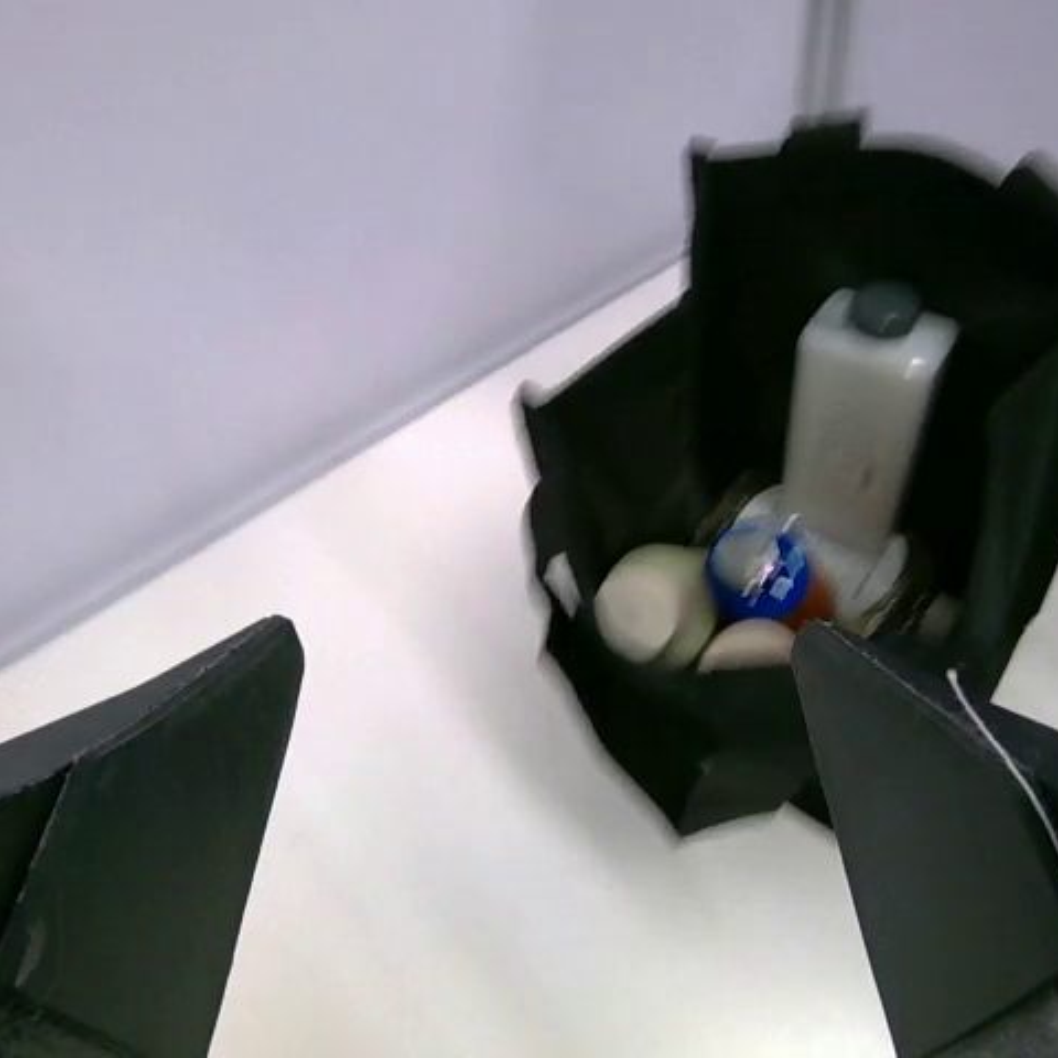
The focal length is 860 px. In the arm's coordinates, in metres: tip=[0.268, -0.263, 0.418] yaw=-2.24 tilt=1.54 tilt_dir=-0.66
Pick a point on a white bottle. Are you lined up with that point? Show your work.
White bottle: pixel (871, 358)
Where the gripper would land if it went straight down: (647, 1031)
Offset right in the picture ≈ 0.144 m
Offset up in the picture ≈ 0.291 m
Picture right, in the arm's axes = (cos(yaw), sin(yaw)) = (cos(-2.24), sin(-2.24)) = (-0.620, -0.784)
Picture up, in the arm's axes = (-sin(yaw), cos(yaw)) = (0.784, -0.620)
Move = offset right · picture right + offset up · picture up = 0.144 · (-0.620, -0.784) + 0.291 · (0.784, -0.620) = (0.139, -0.293) m
Goal = tip + move = (0.268, -0.263) + (0.139, -0.293) = (0.407, -0.556) m
Length of the move = √(0.139² + (-0.293)²) = 0.324 m
Lined up (within 0.02 m)? 0.324 ≥ 0.02, so no
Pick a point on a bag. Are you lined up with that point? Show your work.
Bag: pixel (679, 413)
Where the gripper would land if it went straight down: (647, 1031)
Offset right in the picture ≈ 0.040 m
Offset up in the picture ≈ 0.287 m
Picture right, in the arm's axes = (cos(yaw), sin(yaw)) = (cos(-2.24), sin(-2.24)) = (-0.620, -0.784)
Picture up, in the arm's axes = (-sin(yaw), cos(yaw)) = (0.784, -0.620)
Move = offset right · picture right + offset up · picture up = 0.040 · (-0.620, -0.784) + 0.287 · (0.784, -0.620) = (0.200, -0.209) m
Goal = tip + move = (0.268, -0.263) + (0.200, -0.209) = (0.468, -0.472) m
Length of the move = √(0.200² + (-0.209)²) = 0.289 m
Lined up (within 0.02 m)? 0.289 ≥ 0.02, so no
